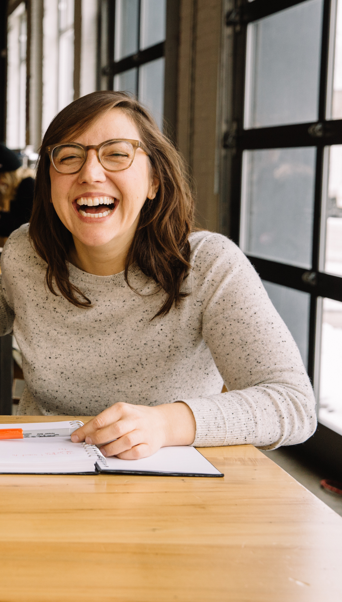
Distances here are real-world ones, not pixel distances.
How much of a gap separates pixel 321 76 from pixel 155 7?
2354mm

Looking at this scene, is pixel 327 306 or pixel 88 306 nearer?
pixel 88 306

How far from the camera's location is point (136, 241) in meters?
1.24

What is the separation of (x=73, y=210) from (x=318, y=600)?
32.9 inches

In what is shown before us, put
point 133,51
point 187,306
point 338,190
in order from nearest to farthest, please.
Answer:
1. point 187,306
2. point 338,190
3. point 133,51

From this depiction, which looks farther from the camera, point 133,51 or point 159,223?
point 133,51

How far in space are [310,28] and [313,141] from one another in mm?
488

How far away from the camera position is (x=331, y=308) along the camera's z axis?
2339 mm

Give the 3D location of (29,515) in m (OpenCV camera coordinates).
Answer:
(-0.16, 0.24, 0.66)

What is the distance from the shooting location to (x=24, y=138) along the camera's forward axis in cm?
902

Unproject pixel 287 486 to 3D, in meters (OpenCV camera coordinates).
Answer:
(0.15, 0.24, 0.77)

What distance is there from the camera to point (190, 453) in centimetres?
87

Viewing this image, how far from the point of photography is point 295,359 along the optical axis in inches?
40.4

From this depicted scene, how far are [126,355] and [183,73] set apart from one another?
9.00ft

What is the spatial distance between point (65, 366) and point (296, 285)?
1.56m

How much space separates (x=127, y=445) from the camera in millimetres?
818

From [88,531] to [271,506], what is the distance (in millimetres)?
222

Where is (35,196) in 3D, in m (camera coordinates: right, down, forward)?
(-0.30, -0.23, 1.30)

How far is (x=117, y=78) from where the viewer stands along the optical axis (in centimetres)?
507

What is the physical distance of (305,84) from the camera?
8.20 ft

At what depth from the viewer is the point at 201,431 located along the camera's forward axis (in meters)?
0.89

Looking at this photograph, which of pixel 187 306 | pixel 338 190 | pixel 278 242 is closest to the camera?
pixel 187 306
